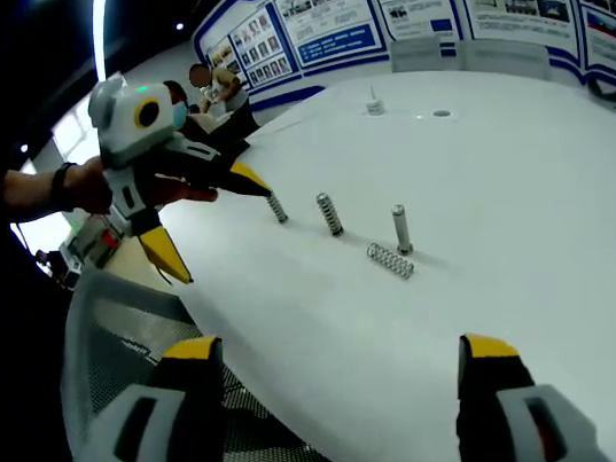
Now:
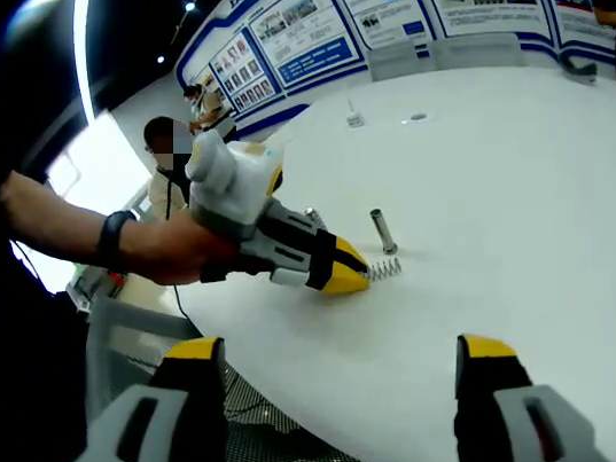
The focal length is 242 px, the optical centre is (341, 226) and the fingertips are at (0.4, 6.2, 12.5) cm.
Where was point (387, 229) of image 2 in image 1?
[406, 229]
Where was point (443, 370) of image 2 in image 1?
[445, 371]
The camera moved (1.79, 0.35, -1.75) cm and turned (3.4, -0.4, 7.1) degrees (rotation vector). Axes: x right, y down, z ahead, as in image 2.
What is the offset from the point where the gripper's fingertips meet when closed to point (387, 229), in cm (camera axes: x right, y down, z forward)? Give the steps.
Same point in image 1: (406, 229)
Lens distortion: too large to triangulate
Depth ~ 24.8 cm
Right of the camera = (x - centre x) * depth / focal length = (387 - 341) * 24.8 / 242 = 4.7 cm
Down from the camera = (y - centre y) * depth / focal length = (229 - 226) * 24.8 / 242 = 0.3 cm
From the fingertips = (right, down, depth) - fingertips = (4.7, 0.3, 24.8) - (0.4, 6.2, 12.5) = (4.3, -5.9, 12.3) cm
Between the fingers? no
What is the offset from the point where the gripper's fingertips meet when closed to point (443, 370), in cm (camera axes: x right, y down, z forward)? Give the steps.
Same point in image 1: (445, 371)
Lens distortion: too large to triangulate
Depth ~ 15.4 cm
Right of the camera ~ 8.1 cm
Down from the camera ~ 11.4 cm
From the fingertips = (right, down, depth) - fingertips = (8.1, 11.4, 15.4) - (0.4, 6.2, 12.5) = (7.7, 5.2, 2.9) cm
Between the fingers? no
